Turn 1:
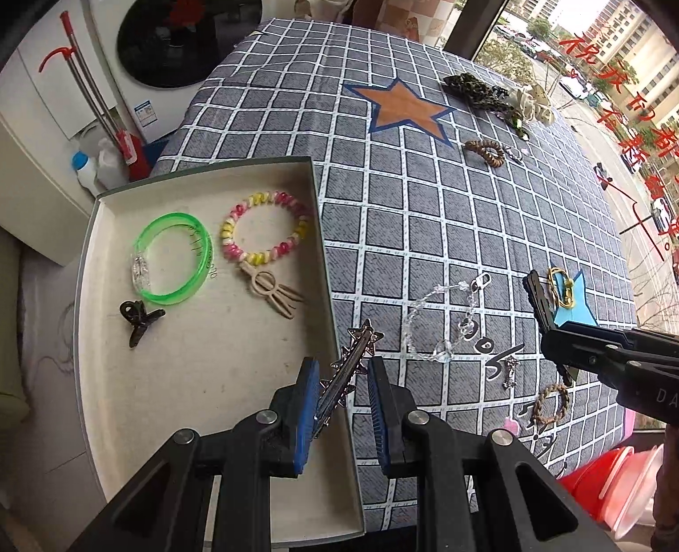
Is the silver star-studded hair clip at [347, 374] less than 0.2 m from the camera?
yes
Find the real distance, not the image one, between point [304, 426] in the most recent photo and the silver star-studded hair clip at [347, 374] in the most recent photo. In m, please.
roughly 0.050 m
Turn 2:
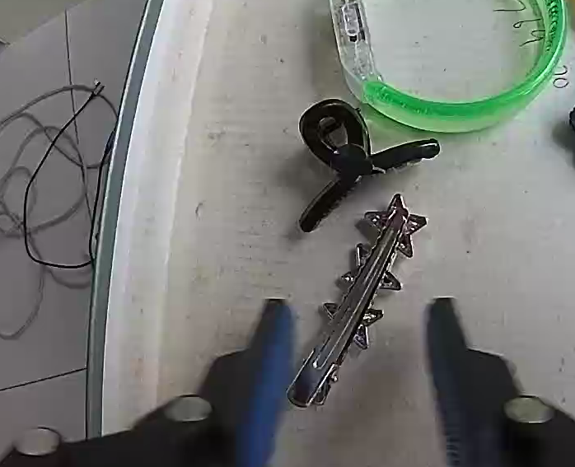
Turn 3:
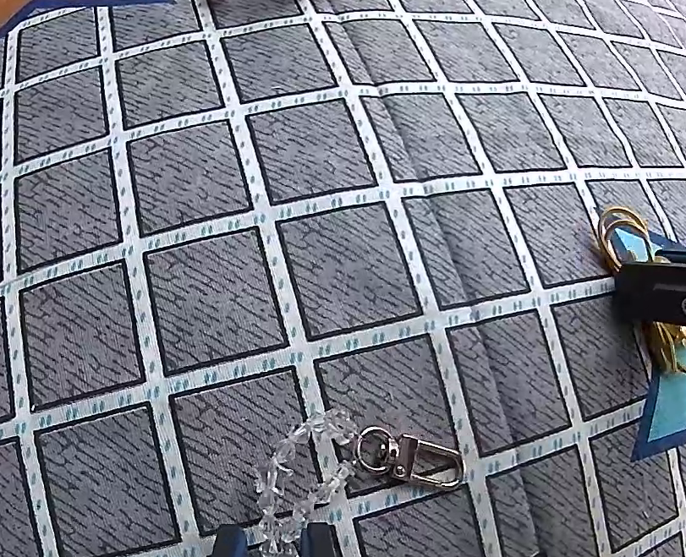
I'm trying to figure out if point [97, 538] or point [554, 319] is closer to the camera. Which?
point [97, 538]
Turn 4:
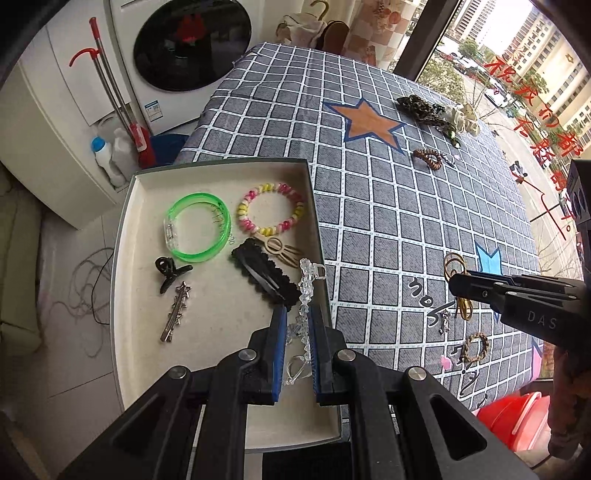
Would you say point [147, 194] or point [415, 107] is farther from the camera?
point [415, 107]
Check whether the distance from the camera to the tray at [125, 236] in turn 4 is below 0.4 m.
yes
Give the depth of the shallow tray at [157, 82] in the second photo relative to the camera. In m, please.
roughly 0.149 m
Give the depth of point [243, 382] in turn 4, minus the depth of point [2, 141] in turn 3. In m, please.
-0.089 m
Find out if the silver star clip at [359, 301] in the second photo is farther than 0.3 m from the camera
no
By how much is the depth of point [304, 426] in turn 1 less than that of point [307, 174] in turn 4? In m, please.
0.166 m
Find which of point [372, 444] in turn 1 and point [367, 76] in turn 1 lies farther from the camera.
point [367, 76] in turn 1
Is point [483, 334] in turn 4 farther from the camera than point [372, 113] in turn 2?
yes
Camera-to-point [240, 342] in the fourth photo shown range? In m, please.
roughly 0.202 m
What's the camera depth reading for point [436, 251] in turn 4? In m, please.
roughly 0.273 m
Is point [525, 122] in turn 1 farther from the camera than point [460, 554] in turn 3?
yes
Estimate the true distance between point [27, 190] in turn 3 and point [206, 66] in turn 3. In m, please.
roughly 0.076 m
